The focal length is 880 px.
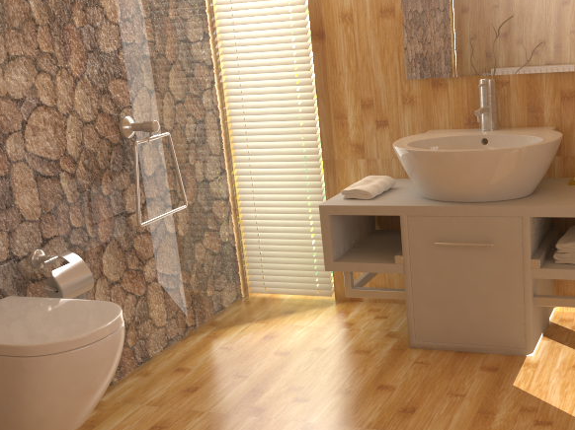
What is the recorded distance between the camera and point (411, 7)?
354 cm

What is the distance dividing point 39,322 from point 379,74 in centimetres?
182

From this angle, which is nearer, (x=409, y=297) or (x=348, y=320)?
(x=409, y=297)

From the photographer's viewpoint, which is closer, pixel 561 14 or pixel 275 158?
pixel 561 14

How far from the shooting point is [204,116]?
12.6 feet

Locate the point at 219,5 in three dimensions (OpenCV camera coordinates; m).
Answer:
(-0.29, -0.92, 3.94)

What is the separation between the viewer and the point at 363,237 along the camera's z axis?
12.1 ft

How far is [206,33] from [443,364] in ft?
5.79

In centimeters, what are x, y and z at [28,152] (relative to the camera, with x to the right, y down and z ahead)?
(-83, -20, 290)

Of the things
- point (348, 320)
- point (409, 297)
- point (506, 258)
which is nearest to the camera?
point (506, 258)

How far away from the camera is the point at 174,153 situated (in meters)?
3.44

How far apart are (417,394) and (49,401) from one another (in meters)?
1.22

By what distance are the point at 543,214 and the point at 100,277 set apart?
1598mm

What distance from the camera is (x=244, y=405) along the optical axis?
3.01 meters

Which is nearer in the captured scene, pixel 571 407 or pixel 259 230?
pixel 571 407

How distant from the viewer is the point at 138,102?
3.43 metres

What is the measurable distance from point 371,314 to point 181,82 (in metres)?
1.27

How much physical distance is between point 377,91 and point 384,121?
0.13m

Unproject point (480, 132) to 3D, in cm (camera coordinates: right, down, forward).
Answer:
(76, -33, 343)

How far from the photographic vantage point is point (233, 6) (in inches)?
153

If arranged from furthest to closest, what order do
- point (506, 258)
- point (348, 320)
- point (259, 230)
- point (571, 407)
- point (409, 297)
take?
point (259, 230) → point (348, 320) → point (409, 297) → point (506, 258) → point (571, 407)

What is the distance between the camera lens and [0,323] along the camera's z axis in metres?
2.54

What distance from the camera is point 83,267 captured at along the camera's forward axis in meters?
2.92
